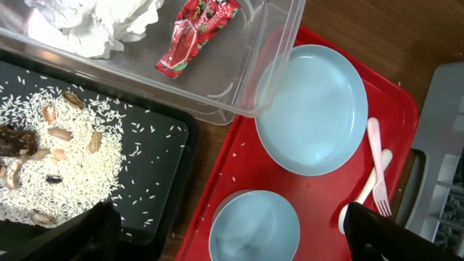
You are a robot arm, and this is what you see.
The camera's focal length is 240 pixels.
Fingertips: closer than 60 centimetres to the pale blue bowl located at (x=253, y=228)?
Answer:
Yes.
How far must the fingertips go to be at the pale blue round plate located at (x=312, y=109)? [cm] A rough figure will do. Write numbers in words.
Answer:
Twenty-nine centimetres.
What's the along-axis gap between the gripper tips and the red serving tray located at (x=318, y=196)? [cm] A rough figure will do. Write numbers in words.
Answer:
Twenty-one centimetres.
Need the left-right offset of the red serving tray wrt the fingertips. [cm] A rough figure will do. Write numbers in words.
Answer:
Right: thirteen centimetres.
